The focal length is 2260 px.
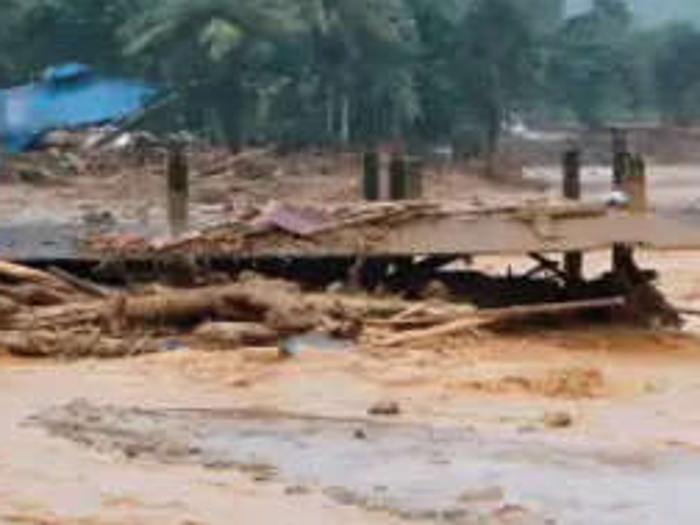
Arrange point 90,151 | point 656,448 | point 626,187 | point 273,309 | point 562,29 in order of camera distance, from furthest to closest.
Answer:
1. point 562,29
2. point 90,151
3. point 626,187
4. point 273,309
5. point 656,448

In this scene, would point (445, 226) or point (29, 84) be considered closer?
point (445, 226)

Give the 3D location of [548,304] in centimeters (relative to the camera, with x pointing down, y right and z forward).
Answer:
(41, 193, 2201)

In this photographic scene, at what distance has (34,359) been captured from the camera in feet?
67.9

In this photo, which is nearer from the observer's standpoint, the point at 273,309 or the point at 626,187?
the point at 273,309

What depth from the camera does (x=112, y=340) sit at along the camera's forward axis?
21.1 metres

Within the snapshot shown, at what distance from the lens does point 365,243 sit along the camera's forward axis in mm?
22206

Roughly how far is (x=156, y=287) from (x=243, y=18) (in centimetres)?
3741

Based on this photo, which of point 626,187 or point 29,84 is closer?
point 626,187

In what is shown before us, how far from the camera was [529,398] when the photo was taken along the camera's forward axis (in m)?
17.8

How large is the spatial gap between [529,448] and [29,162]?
148ft

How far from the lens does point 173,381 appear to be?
19.0m

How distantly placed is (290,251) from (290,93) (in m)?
39.6

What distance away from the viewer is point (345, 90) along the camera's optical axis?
2418 inches

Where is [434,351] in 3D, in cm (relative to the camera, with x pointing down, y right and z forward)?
(80, 76, 2031)

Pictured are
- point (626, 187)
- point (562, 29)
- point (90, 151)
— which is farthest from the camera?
point (562, 29)

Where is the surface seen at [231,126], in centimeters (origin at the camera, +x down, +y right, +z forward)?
(-370, -318, 6204)

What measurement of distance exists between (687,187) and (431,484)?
46.6m

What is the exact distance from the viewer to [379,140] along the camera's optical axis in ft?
205

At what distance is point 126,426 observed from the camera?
643 inches

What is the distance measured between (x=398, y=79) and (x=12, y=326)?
40799 millimetres

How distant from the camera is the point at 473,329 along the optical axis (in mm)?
21241

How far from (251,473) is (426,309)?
7.49 meters
